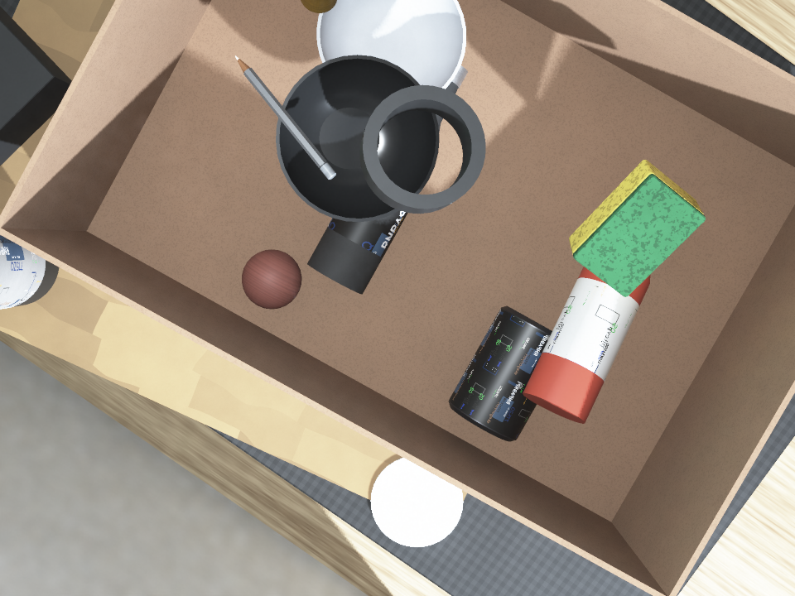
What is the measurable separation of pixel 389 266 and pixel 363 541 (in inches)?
37.69

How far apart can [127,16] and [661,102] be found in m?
0.51

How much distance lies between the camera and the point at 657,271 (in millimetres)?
1007

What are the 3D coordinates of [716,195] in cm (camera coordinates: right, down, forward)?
(31.1, -10.0, 100.3)

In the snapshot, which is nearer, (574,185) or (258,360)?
(258,360)

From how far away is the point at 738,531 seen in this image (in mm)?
1840

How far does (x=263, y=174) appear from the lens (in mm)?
1003

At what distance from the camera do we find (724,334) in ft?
3.28

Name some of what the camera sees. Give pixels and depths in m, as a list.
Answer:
- coaster (415,504): 1.019 m
- sponge (635,228): 0.837 m

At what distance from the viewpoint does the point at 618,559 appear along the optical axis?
84.6 cm

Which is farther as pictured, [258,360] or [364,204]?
[364,204]

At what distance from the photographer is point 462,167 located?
2.829 feet

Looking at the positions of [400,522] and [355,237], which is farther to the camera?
[400,522]

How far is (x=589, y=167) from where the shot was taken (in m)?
1.00

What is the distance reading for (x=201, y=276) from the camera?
100.8 cm

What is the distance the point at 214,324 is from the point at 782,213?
0.56 meters

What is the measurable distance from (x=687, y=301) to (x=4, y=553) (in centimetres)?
80.4

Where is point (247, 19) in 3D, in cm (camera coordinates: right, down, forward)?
(-14.5, -26.9, 99.5)
